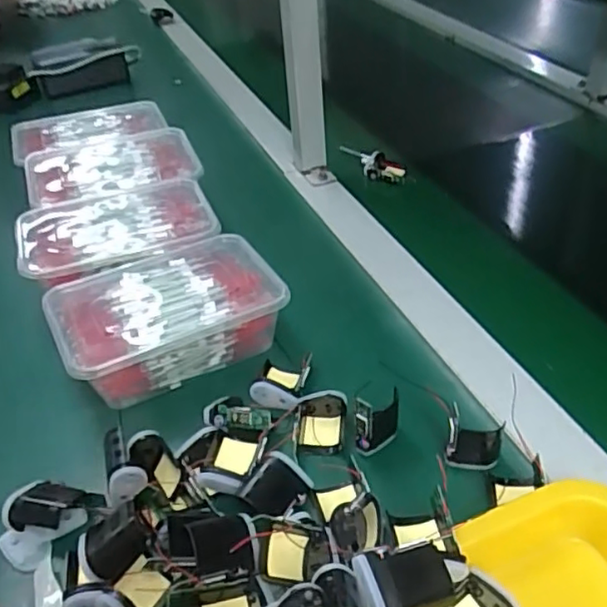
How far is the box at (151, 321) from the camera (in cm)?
49.7
